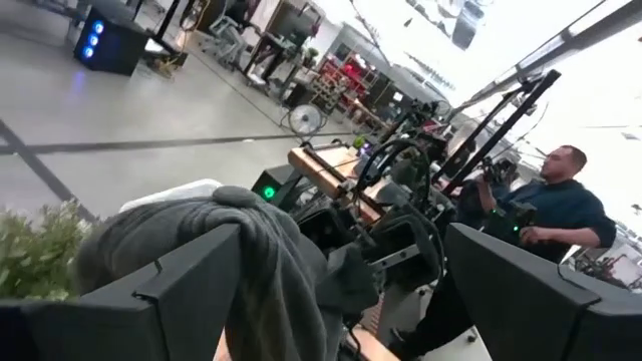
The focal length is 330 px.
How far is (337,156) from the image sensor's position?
2354mm

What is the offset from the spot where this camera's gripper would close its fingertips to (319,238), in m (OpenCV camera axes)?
(-0.014, 0.041, 0.248)

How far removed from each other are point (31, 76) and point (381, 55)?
4.064 meters

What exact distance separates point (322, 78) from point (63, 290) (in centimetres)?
500.4

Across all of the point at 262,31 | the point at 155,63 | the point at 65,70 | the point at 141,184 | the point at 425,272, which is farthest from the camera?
the point at 262,31

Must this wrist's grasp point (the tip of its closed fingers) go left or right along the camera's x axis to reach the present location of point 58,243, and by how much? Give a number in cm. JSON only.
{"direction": "left", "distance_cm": 27.5}

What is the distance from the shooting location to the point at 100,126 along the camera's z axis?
7.450 feet

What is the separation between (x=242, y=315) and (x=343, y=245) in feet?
0.706

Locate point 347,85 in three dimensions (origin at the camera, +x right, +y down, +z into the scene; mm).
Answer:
(369, -1490, 4959)

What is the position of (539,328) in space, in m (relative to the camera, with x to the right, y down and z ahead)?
(0.045, 0.030, 0.067)

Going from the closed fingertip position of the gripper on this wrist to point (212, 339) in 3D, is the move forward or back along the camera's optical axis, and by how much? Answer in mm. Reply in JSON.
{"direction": "back", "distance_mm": 26}

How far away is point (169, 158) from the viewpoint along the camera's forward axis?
249.3 centimetres

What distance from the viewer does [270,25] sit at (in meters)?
4.633

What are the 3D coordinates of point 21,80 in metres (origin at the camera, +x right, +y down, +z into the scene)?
(-1.988, -0.676, 2.120)

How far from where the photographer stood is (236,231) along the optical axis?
0.322 feet

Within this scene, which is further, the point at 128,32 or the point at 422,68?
the point at 422,68

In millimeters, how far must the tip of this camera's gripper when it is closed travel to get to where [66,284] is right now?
322

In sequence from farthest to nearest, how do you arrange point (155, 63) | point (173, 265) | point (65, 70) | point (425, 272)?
point (155, 63) → point (65, 70) → point (425, 272) → point (173, 265)

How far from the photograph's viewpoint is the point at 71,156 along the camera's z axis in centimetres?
187.5

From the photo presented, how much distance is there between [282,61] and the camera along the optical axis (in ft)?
16.182

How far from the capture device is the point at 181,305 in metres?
0.068

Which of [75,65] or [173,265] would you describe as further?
[75,65]

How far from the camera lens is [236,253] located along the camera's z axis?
99 millimetres

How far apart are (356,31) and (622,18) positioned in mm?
3365

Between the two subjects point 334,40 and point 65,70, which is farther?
point 334,40

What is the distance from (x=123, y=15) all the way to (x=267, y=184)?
2.005 m

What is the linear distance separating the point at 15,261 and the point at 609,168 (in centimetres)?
506.7
